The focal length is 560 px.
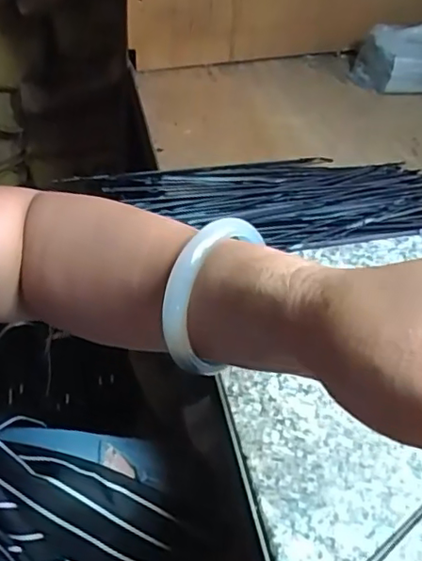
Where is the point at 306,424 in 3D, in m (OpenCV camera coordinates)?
(0.062, 0.095, 0.415)

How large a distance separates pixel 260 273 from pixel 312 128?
0.495 meters

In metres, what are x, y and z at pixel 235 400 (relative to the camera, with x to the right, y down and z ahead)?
(0.014, 0.083, 0.420)

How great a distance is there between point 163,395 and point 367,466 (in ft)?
2.460

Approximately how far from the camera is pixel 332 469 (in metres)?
0.399

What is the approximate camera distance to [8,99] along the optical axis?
1165 millimetres

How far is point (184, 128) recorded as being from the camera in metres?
0.657

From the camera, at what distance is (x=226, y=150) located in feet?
2.096

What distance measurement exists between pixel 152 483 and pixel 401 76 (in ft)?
1.813

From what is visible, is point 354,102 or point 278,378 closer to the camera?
point 278,378

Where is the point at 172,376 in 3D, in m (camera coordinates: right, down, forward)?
(-0.080, 0.182, 1.117)

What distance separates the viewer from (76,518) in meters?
0.510

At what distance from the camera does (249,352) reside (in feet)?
0.737

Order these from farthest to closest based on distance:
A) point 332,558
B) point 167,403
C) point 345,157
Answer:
point 167,403
point 345,157
point 332,558

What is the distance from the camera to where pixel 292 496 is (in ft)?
1.263

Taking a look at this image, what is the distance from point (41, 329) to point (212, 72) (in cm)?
67.9

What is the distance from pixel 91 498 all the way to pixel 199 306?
0.360 m

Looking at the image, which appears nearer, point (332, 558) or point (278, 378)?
point (332, 558)

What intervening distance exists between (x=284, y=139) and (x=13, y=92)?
30.26 inches

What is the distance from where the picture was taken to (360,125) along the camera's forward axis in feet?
2.209

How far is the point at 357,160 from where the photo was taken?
616 mm

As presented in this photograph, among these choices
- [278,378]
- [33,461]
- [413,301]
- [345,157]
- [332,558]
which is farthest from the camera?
[345,157]
